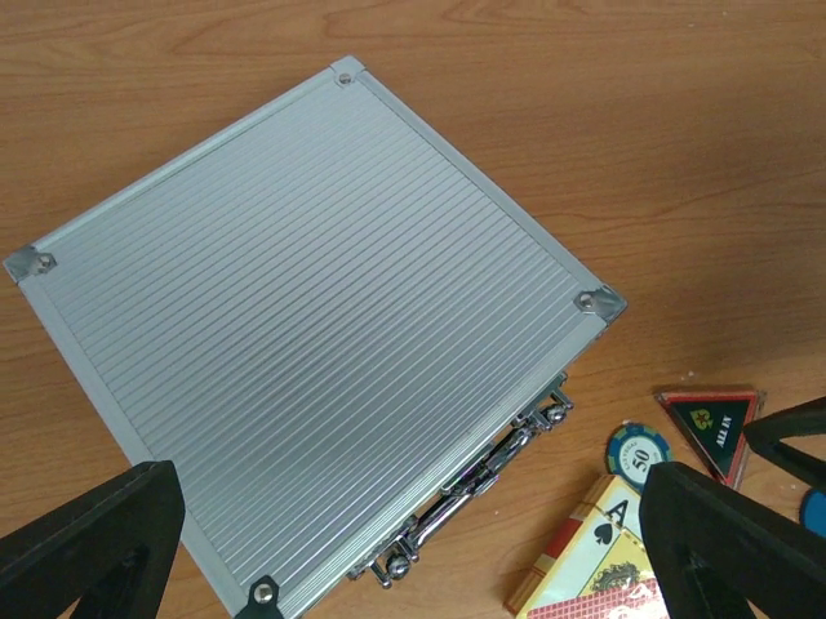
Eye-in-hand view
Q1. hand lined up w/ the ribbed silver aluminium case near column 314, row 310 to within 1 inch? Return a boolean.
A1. False

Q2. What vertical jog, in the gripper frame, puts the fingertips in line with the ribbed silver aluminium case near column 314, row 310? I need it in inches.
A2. Down: 0.8 inches.

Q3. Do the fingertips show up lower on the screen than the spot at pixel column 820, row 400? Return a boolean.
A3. True.

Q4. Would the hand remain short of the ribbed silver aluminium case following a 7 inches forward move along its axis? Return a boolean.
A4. False

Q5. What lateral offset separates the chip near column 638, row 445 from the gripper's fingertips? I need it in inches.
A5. Right: 5.2 inches.

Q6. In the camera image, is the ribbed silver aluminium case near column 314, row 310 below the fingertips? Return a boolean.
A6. False.

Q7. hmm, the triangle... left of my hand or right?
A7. Right.

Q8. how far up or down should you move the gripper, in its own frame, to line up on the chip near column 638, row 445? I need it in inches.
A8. Down: 4.8 inches.

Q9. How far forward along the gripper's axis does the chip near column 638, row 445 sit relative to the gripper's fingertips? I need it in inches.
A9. Around 6.4 inches.

